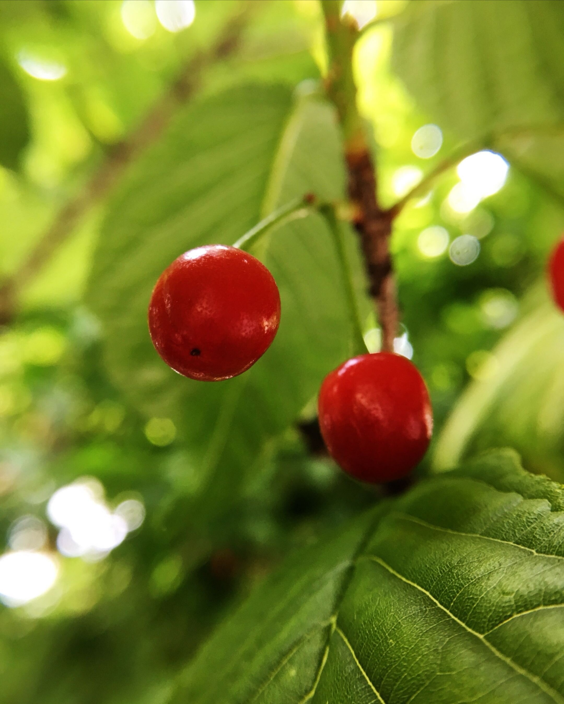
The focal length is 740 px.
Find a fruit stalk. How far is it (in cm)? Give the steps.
Location: (276, 220)
Edges: (234, 246), (314, 196)
Apparent size = sqrt((314 - 234)**2 + (246 - 196)**2) = 94 px
True size ~ 1.3 cm
Distance = focal length * true size / apparent size = 740 * 1.3 / 94 = 10.2 cm
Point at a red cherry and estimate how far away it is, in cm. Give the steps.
Location: (213, 312)
Edges: (176, 371), (250, 255)
Apparent size = sqrt((250 - 176)**2 + (371 - 255)**2) = 138 px
True size ~ 1.6 cm
Distance = focal length * true size / apparent size = 740 * 1.6 / 138 = 8.6 cm
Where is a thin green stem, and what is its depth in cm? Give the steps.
Location: (347, 275)
Edges: (327, 203), (364, 353)
Apparent size = sqrt((364 - 327)**2 + (353 - 203)**2) = 154 px
True size ~ 2.2 cm
Distance = focal length * true size / apparent size = 740 * 2.2 / 154 = 10.6 cm
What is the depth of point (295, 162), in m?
0.16
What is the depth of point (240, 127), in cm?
16.1
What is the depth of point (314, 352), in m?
0.15
